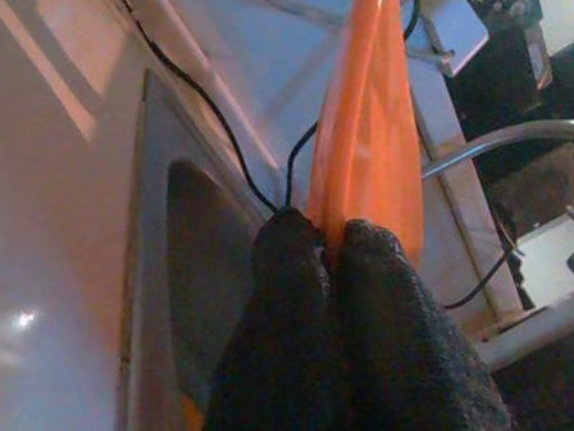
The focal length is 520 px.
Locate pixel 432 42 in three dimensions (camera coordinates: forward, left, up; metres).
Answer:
(0.504, -0.142, 0.168)

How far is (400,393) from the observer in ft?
0.202

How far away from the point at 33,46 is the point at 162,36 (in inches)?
8.37

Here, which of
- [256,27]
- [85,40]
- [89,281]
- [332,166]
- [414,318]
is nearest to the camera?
[414,318]

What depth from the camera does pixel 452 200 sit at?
65.0cm

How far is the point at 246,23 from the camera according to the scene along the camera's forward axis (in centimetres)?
47.7

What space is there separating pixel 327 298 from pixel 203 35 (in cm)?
45.0

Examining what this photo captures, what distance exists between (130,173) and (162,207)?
0.088 ft

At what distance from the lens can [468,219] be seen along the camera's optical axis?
669 mm

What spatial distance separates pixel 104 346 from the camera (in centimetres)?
19.2

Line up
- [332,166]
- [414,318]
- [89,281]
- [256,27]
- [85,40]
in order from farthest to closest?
1. [256,27]
2. [85,40]
3. [89,281]
4. [332,166]
5. [414,318]

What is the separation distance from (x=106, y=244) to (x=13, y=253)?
60 mm

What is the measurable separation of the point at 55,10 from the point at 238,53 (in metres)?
0.218

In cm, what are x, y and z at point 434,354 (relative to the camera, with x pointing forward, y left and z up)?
(6.3, -1.8, -1.7)

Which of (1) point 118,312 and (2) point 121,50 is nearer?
(1) point 118,312

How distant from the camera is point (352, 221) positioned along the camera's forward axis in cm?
9.1

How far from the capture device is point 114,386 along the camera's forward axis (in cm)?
18.5

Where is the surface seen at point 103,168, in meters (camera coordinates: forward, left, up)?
(0.271, 0.097, 0.024)

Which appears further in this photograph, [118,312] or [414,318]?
[118,312]

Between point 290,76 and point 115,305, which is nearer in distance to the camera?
point 115,305

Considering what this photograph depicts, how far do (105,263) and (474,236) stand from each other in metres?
0.569

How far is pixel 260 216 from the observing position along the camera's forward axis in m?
0.524

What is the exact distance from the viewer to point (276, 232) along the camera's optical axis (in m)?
0.087
